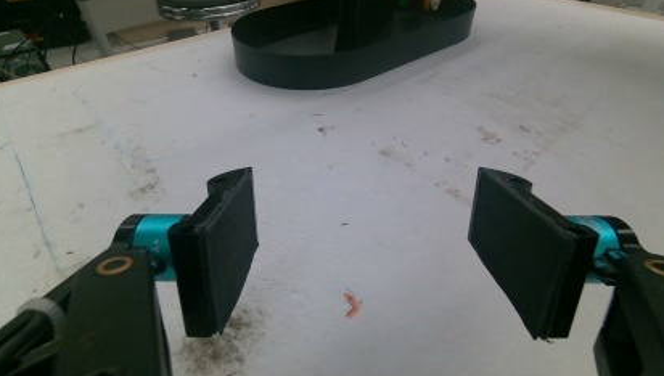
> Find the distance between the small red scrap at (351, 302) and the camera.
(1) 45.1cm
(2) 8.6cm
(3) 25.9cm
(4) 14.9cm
4
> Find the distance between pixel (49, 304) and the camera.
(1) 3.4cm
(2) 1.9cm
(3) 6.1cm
3
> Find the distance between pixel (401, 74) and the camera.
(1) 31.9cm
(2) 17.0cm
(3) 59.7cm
1
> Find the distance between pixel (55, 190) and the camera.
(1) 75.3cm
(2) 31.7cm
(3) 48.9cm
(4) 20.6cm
4
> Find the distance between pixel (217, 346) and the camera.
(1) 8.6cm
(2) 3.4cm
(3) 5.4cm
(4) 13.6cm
4
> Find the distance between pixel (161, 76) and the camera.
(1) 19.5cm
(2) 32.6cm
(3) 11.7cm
2
